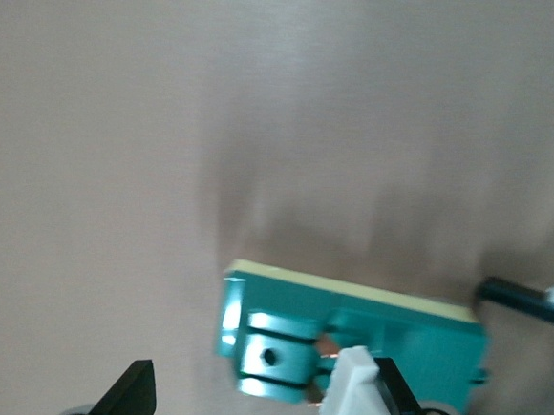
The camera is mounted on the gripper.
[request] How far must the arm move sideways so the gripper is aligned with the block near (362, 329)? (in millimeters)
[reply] 42 mm right
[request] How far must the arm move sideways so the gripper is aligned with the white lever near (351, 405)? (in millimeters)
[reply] 34 mm right
